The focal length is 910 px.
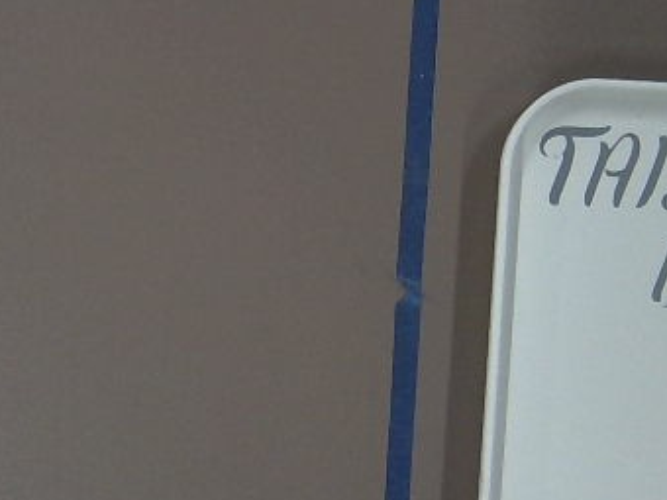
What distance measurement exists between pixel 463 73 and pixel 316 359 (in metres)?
0.125

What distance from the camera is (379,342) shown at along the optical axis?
36.3cm

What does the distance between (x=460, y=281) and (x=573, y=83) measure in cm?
8.6

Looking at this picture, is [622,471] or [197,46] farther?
[622,471]

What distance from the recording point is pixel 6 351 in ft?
1.143

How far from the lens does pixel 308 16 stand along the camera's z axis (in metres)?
0.347

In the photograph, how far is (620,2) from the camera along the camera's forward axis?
35.8 centimetres

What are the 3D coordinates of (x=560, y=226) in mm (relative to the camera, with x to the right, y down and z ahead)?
(87, -9, 364)

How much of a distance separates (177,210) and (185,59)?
2.30 inches

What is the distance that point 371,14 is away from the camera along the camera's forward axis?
1.145ft

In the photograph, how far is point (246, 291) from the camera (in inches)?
14.00

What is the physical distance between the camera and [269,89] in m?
0.348

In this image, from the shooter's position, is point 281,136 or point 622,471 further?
point 622,471

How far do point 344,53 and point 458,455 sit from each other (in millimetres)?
164

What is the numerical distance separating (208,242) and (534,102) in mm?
133

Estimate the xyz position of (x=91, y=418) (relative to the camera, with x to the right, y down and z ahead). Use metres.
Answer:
(-0.095, 0.066, 0.354)

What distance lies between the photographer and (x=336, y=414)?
1.195 ft

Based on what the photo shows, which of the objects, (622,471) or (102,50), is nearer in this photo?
(102,50)

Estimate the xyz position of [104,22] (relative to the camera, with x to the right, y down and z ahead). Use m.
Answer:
(-0.087, -0.087, 0.339)

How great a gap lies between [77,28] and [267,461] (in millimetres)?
185

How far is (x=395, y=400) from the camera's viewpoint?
0.366m
